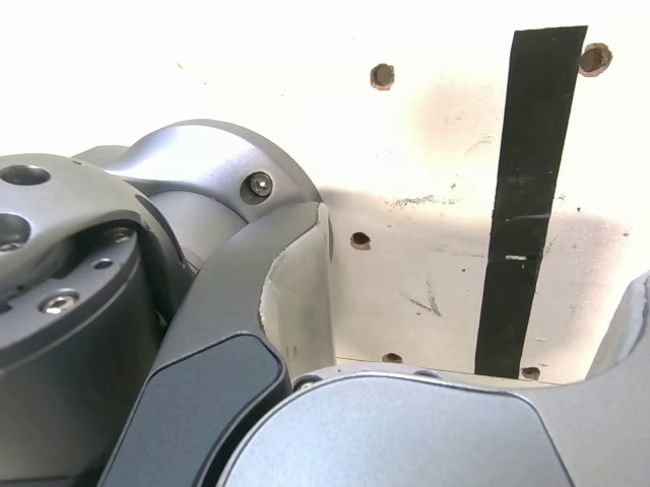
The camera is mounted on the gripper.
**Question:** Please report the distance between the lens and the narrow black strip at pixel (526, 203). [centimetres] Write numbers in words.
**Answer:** Fifteen centimetres.

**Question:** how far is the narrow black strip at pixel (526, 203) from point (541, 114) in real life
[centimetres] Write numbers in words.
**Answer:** Three centimetres.

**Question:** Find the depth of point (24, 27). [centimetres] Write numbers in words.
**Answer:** Sixteen centimetres.

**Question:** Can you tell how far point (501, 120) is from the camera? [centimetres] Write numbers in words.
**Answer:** Thirteen centimetres.

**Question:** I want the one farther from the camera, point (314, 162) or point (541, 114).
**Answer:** Point (314, 162).

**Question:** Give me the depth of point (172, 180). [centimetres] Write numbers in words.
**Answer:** Fifteen centimetres.

